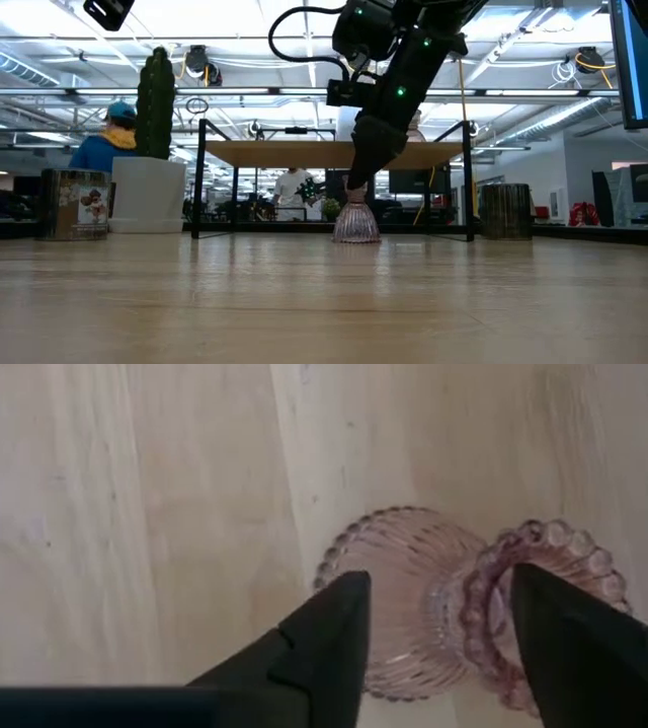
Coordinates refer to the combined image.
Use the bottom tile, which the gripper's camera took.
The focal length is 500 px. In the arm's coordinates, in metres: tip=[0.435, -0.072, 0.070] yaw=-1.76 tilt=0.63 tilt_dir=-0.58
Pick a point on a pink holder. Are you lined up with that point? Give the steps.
Pink holder: pixel (434, 597)
Where the gripper would land if it went straight down: (378, 592)
Error right in the image ≈ 0.018 m
Error up in the image ≈ -0.001 m
Image right, in the arm's axes = (cos(yaw), sin(yaw)) = (cos(-1.76), sin(-1.76)) = (-0.188, -0.982)
Image up, in the arm's axes = (-sin(yaw), cos(yaw)) = (0.982, -0.188)
Move = error right × image right + error up × image up = 0.018 × (-0.188, -0.982) + (-0.001) × (0.982, -0.188) = (-0.004, -0.017) m
Target = tip + move = (0.435, -0.072) + (-0.004, -0.017) = (0.431, -0.089) m
Length of the move = √((-0.004)² + (-0.017)²) = 0.017 m
Lined up (within 0.02 m)? 0.017 < 0.02, so yes
